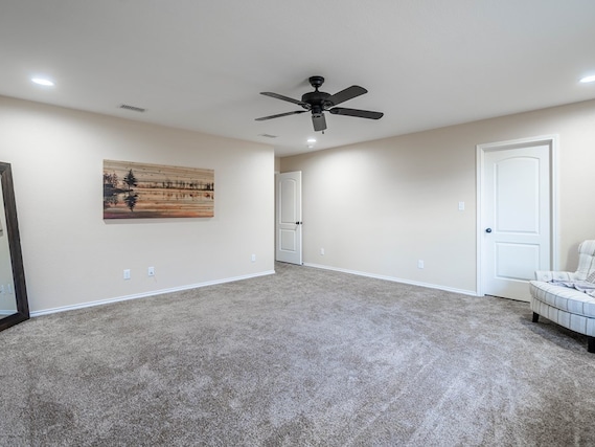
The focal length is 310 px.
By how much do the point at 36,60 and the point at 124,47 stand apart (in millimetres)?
839

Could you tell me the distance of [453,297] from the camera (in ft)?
13.5

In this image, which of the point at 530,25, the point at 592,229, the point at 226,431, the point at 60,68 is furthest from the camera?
the point at 592,229

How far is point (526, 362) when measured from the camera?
7.65ft

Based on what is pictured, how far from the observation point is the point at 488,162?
4089mm

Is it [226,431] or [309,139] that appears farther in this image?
[309,139]

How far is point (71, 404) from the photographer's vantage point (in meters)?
1.93

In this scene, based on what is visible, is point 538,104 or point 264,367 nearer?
point 264,367

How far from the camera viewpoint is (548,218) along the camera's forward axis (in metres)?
3.65

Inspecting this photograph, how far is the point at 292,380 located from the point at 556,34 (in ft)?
9.78

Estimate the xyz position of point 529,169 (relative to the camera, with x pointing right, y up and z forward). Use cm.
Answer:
(289, 68, 378)

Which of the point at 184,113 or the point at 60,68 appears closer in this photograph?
the point at 60,68

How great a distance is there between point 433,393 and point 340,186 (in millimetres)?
4343

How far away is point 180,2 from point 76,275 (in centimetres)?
339

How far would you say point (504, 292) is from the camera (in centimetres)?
403

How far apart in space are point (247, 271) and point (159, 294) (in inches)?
58.2

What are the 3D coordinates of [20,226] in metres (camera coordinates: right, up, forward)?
(-3.01, -0.04, 3.49)

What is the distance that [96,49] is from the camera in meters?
2.38

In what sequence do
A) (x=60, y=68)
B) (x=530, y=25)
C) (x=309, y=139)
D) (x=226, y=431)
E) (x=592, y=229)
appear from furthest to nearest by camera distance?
(x=309, y=139), (x=592, y=229), (x=60, y=68), (x=530, y=25), (x=226, y=431)

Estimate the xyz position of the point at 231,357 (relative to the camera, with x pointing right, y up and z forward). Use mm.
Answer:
(-522, -1069, 2501)

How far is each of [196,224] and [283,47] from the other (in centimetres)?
317

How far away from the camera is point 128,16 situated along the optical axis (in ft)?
6.45

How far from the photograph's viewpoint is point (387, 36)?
6.99 ft
